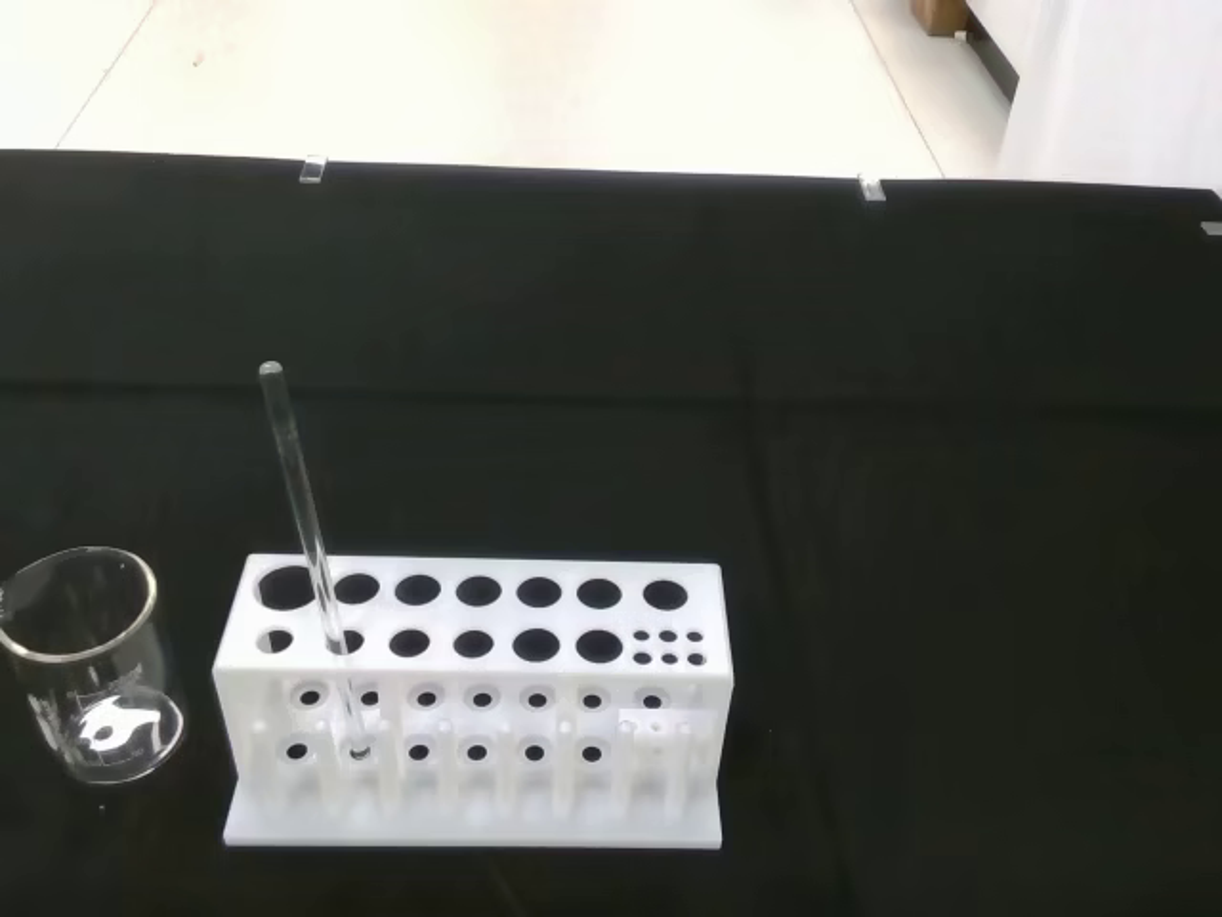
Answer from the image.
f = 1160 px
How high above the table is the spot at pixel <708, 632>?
Around 8.4 centimeters.
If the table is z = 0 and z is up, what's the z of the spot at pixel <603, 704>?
Around 6.4 centimeters.
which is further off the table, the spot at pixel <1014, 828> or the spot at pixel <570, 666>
The spot at pixel <570, 666>.
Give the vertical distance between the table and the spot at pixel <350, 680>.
Around 7.5 centimeters.
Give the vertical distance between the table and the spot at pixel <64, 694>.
Around 7.0 centimeters.
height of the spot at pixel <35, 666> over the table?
Around 8.8 centimeters.
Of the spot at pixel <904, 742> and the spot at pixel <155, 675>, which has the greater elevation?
The spot at pixel <155, 675>.
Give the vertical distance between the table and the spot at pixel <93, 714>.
Around 5.5 centimeters.
